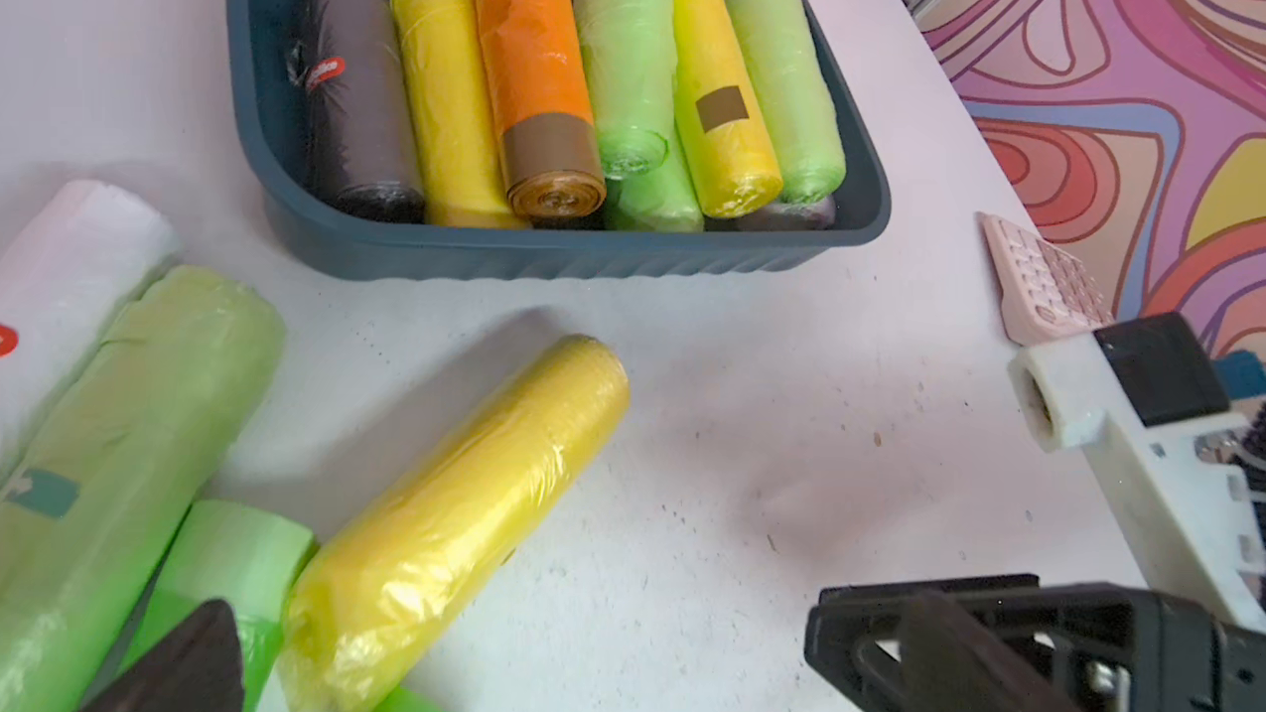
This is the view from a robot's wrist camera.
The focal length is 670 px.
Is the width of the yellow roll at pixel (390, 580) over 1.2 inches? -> yes
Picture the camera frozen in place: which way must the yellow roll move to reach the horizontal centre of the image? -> right
